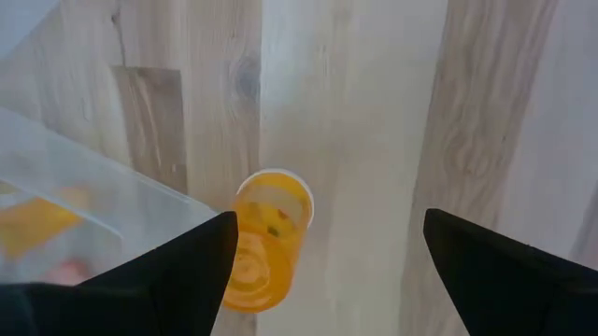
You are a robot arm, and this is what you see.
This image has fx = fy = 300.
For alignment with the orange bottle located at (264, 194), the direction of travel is left.
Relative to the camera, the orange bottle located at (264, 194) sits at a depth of 15.6 cm.
